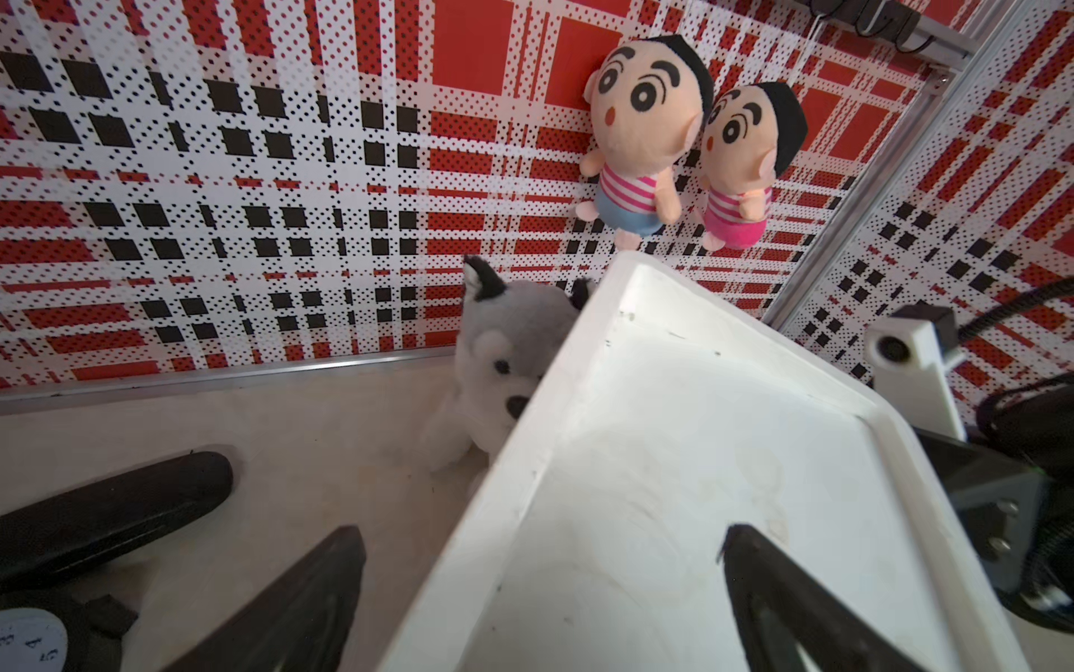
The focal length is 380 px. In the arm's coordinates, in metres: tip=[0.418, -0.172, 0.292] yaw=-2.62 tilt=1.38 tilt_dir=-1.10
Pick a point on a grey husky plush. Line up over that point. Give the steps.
Grey husky plush: pixel (512, 350)
Spot straight below the gripper: below the image
Error right in the image ≈ 0.001 m
Error up in the image ≈ 0.168 m
Image right, in the arm's axes = (cos(yaw), sin(yaw)) = (cos(-2.62), sin(-2.62)) = (-0.867, -0.498)
Image up, in the arm's axes = (-sin(yaw), cos(yaw)) = (0.498, -0.867)
Move = error right * image right + error up * image up = 0.001 * (-0.867, -0.498) + 0.168 * (0.498, -0.867) = (0.083, -0.146) m
New position = tip + move = (0.418, -0.172) + (0.083, -0.146) = (0.501, -0.318) m
Distance to move = sqrt(0.083^2 + (-0.146)^2) = 0.168 m
Lined up before moving (within 0.02 m)? 0.168 >= 0.02, so no
